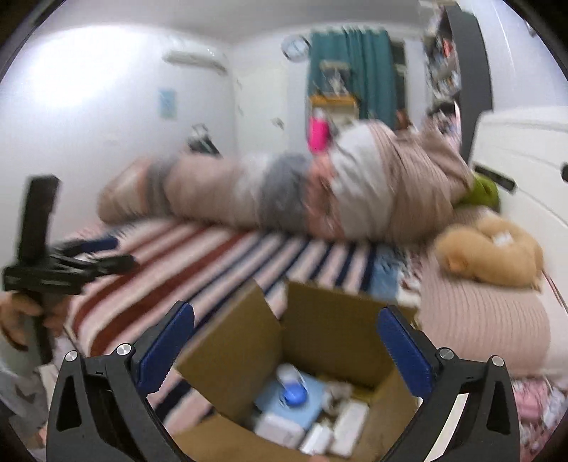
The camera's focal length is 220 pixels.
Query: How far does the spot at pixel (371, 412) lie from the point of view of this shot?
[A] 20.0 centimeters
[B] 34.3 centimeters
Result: A
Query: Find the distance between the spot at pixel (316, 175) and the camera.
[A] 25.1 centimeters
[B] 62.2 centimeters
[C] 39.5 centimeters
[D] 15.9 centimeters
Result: B
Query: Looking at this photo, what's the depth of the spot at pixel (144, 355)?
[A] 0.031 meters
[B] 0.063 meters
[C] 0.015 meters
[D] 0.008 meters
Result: B
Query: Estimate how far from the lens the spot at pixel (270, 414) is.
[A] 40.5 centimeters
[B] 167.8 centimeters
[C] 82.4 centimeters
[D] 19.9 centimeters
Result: D
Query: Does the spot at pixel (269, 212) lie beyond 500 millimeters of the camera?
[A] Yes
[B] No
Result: A
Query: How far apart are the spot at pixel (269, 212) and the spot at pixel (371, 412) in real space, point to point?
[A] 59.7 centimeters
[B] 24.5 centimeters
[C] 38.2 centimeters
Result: A
